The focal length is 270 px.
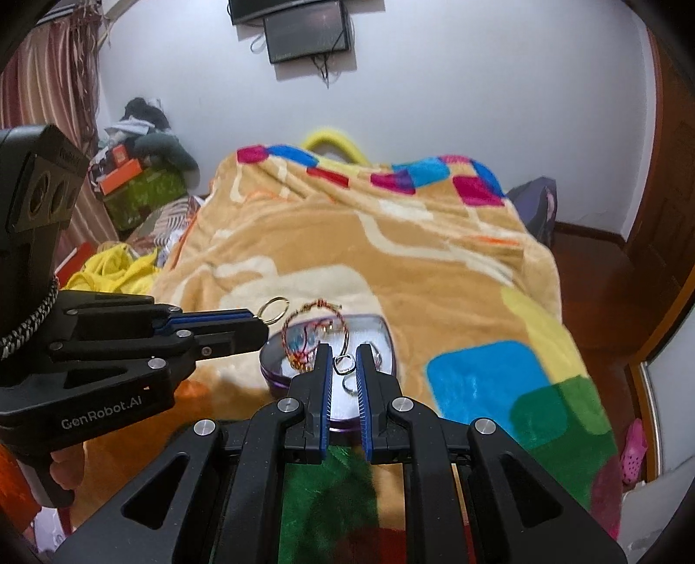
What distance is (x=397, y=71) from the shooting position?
92.9cm

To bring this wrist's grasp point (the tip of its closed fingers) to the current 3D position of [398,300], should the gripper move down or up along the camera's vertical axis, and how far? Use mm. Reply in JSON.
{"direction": "up", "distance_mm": 24}

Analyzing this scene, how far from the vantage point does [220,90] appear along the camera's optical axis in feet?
3.62

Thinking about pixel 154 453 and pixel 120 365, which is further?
pixel 154 453

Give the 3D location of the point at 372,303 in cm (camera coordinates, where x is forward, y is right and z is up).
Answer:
(26.0, 3.3, -1.5)

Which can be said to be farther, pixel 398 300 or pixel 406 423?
pixel 398 300

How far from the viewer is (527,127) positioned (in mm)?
922

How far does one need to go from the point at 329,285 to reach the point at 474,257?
0.20 m

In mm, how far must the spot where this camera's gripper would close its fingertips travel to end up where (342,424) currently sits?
42

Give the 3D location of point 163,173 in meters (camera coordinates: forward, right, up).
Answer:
(1.331, -1.111, 0.726)

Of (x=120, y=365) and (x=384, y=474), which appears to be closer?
(x=120, y=365)

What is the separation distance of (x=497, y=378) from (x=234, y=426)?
0.19m

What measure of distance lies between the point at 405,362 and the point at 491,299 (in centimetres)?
11.6

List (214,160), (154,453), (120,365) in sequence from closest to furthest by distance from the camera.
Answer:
(120,365) < (154,453) < (214,160)

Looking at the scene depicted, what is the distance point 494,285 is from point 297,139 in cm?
134.8

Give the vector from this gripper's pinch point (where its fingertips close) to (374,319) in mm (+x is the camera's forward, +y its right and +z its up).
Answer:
(81, 27, 11)

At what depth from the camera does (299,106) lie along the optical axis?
3.756 ft

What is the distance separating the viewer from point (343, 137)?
121.8 cm

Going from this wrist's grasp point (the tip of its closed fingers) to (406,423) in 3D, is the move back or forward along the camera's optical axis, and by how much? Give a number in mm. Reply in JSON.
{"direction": "back", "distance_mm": 58}

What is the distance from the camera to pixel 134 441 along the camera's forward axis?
0.13 meters

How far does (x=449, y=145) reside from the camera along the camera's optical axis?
113.0cm

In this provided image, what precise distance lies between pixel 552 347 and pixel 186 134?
1.93 metres

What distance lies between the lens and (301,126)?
121.8cm

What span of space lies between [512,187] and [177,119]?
2.06m

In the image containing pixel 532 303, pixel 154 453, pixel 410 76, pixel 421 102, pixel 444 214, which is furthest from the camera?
pixel 421 102

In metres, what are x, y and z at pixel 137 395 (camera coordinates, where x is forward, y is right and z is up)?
(0.062, -0.064, -0.035)

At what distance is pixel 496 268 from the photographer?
31.9 centimetres
